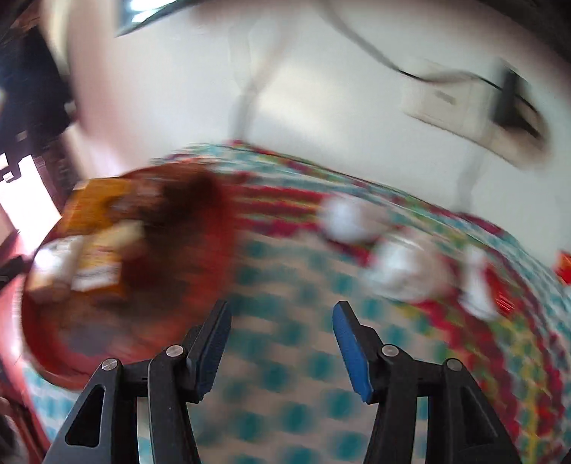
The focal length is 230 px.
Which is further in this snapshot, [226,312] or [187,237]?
[187,237]

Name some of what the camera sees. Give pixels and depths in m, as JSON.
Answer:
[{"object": "polka-dot cloth", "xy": [290, 368], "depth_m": 0.150}]

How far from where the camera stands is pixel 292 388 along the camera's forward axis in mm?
139

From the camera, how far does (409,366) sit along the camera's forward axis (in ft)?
0.200

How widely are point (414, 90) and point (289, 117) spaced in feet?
0.649

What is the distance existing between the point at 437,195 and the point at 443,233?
0.071 metres

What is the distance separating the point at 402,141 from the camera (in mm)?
276

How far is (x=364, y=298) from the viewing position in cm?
19.3

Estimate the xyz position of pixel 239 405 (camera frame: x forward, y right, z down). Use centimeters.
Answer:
(12.7, -3.2, 12.1)

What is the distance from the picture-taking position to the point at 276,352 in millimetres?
159

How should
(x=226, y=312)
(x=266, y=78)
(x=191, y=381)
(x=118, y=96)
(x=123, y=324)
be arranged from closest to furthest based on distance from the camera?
(x=191, y=381), (x=226, y=312), (x=123, y=324), (x=266, y=78), (x=118, y=96)

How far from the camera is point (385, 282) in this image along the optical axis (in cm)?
16.6

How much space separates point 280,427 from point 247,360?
0.058m

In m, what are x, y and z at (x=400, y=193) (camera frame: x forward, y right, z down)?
(0.313, 0.171, -0.059)

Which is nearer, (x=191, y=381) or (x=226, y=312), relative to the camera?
(x=191, y=381)

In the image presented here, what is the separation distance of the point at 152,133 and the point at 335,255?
0.615 metres

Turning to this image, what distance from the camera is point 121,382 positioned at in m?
0.051

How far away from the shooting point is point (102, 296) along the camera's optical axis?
0.559 feet
